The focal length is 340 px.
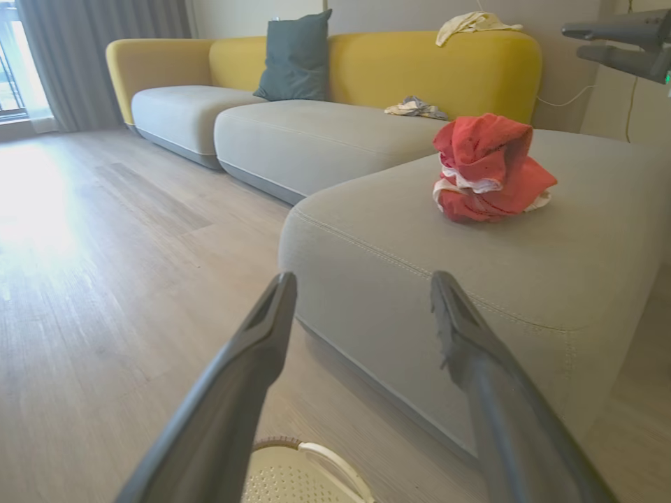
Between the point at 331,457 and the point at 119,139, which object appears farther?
the point at 119,139

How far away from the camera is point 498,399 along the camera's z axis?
0.209 ft

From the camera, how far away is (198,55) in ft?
8.098

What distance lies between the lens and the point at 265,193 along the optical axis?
154.6 centimetres

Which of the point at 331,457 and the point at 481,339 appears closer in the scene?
the point at 481,339

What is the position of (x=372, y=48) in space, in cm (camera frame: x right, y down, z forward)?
(16.4, -92.5, 151.1)

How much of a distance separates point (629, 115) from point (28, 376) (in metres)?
2.046

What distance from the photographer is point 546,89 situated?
125.1 cm

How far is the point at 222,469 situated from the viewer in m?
0.065

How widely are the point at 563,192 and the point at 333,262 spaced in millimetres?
431

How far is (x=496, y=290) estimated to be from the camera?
39.6 cm

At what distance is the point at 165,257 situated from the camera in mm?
1155

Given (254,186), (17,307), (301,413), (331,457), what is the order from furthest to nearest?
(254,186), (17,307), (301,413), (331,457)

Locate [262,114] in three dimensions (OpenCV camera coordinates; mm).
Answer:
(-297, -563, 1421)

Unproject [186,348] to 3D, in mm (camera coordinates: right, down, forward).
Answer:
(-333, 220, 814)

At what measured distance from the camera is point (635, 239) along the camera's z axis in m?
0.465

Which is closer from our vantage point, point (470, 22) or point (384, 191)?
point (384, 191)

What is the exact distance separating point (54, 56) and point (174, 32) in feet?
3.012

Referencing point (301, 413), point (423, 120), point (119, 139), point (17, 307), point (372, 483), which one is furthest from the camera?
point (119, 139)

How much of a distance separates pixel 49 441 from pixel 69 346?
0.254 meters

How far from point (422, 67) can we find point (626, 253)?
3.887ft

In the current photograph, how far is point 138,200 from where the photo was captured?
5.169 ft

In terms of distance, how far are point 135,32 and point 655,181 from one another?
141.92 inches
